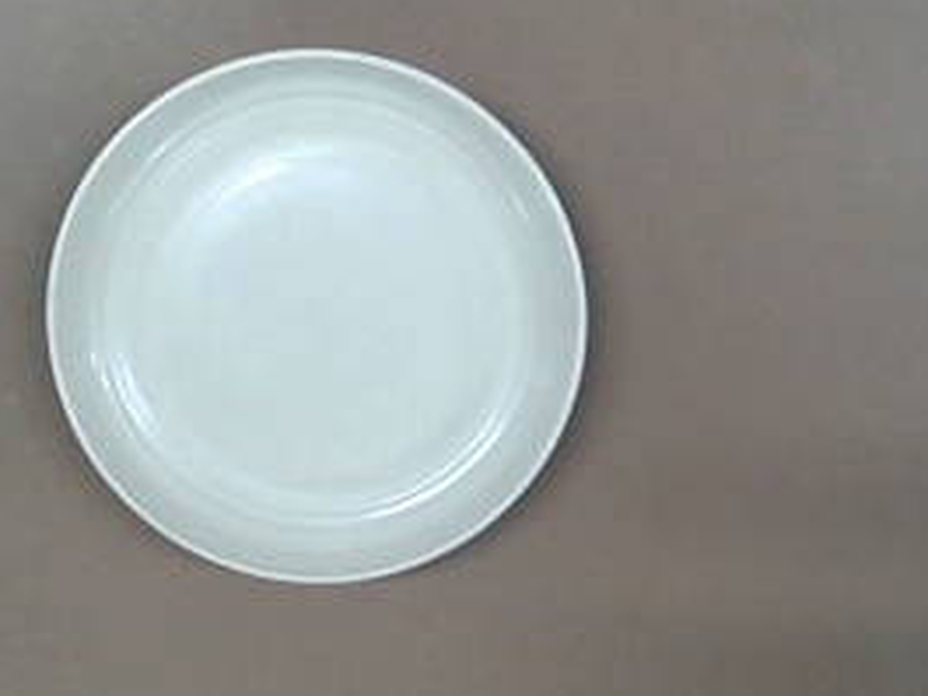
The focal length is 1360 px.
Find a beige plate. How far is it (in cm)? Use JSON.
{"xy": [313, 316], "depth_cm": 52.0}
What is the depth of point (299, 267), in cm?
51.8
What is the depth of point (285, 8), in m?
0.510
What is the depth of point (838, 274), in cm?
52.0
